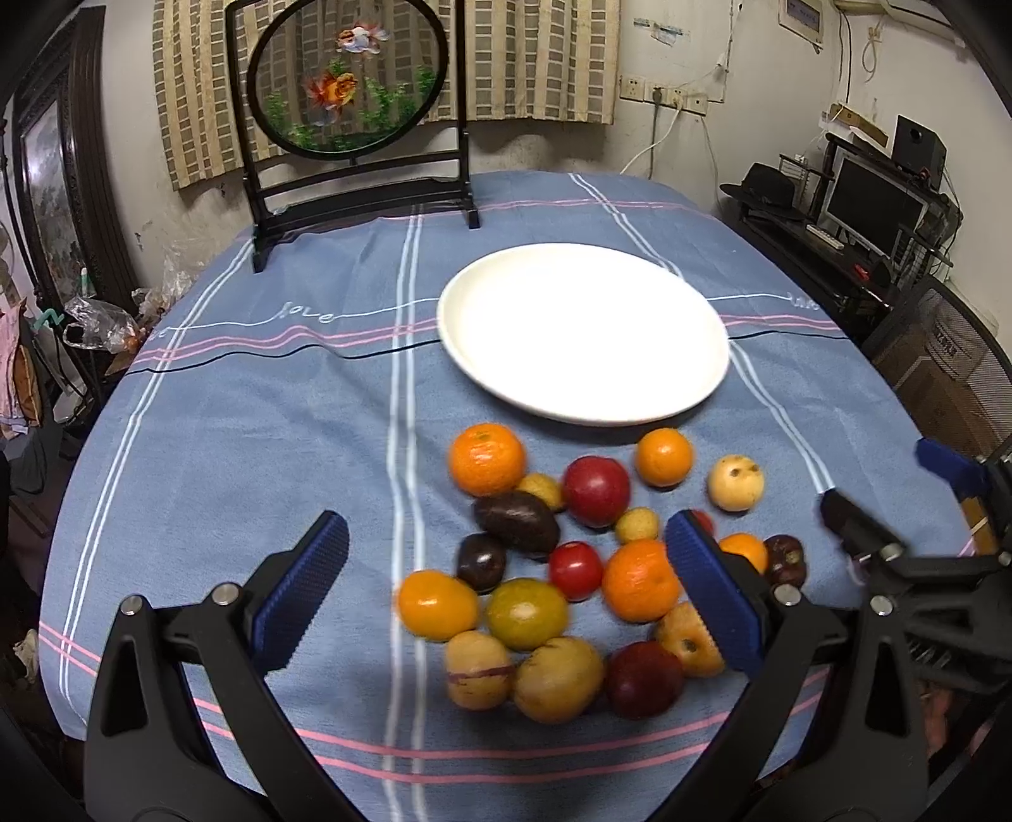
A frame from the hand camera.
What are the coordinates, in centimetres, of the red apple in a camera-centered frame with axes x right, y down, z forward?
4.9, 4.9, 20.4

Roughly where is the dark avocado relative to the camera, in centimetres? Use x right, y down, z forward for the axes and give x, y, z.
0.5, 5.9, 18.7

